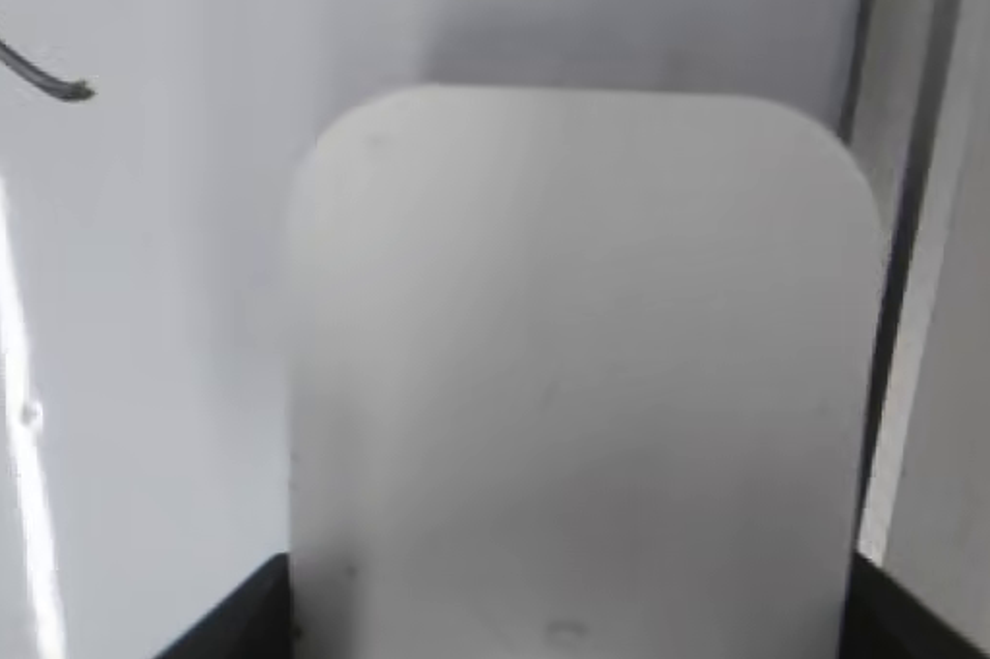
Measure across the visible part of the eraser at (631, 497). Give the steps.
True span ≈ 6.2 cm
Edge pixels: (292, 497), (855, 497)
Apparent span = 855 - 292 = 563 px
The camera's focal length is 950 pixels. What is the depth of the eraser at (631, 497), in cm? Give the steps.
Depth = focal length * true span / apparent span = 950 * 6.2 / 563 = 10.5 cm
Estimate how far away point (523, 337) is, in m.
0.102
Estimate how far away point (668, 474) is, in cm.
10.3
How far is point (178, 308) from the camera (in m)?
0.159
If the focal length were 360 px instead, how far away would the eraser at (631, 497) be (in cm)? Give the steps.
Depth = focal length * true span / apparent span = 360 * 6.2 / 563 = 4.0 cm
